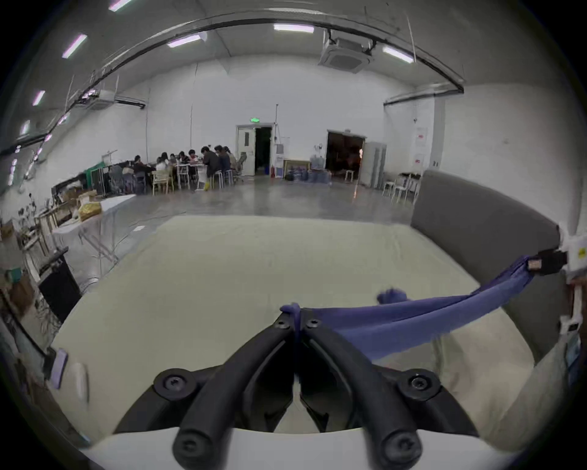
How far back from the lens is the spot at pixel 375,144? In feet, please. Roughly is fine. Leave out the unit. 18
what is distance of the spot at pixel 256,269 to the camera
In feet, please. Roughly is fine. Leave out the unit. 2
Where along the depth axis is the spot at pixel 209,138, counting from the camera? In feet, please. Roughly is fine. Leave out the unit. 19
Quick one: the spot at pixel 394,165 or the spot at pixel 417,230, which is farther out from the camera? spot at pixel 394,165
